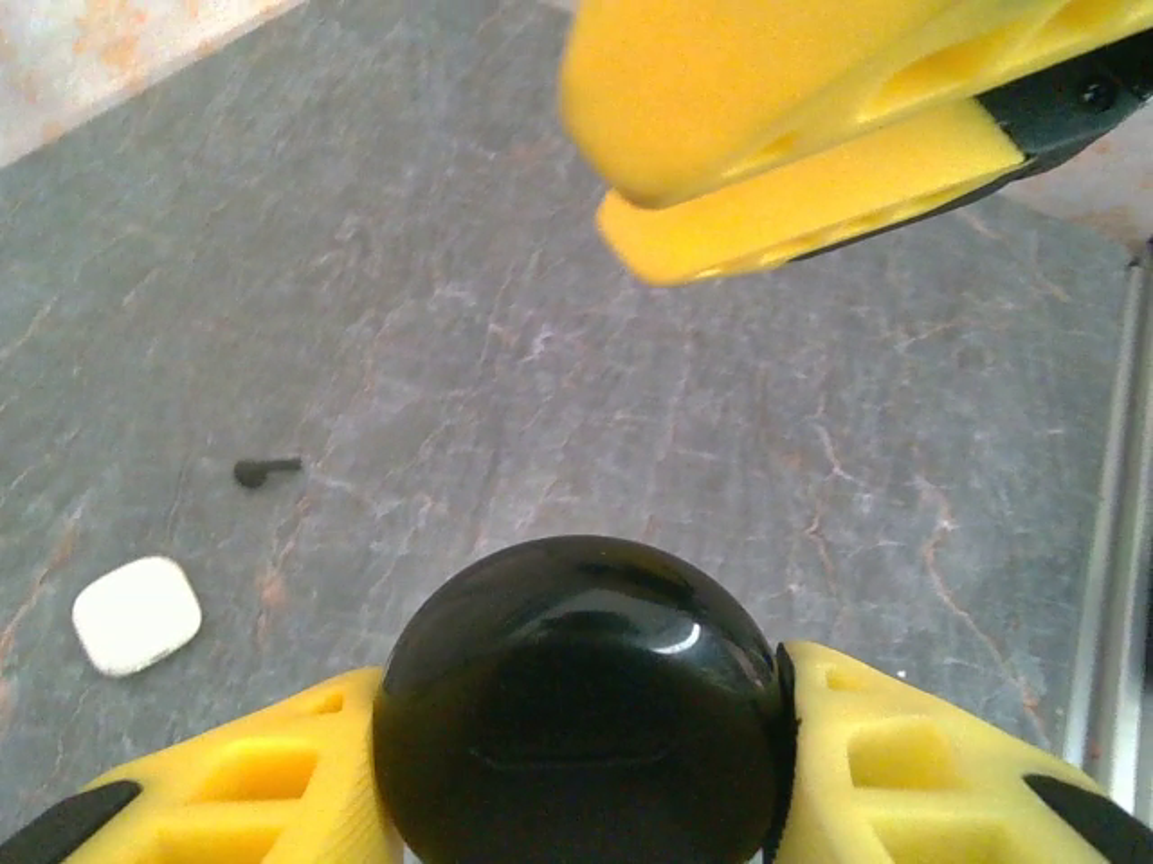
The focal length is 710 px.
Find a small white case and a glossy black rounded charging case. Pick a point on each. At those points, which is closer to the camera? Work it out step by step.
Small white case: at (137, 614), depth: about 30.4 cm
Glossy black rounded charging case: at (577, 684), depth: about 7.1 cm
Compare the depths: 7.1 < 30.4
Closer to the camera: glossy black rounded charging case
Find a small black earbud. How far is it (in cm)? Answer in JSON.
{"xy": [265, 472], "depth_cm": 36.0}
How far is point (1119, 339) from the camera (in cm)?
49.7
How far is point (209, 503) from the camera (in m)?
0.353
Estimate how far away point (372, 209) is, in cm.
48.1
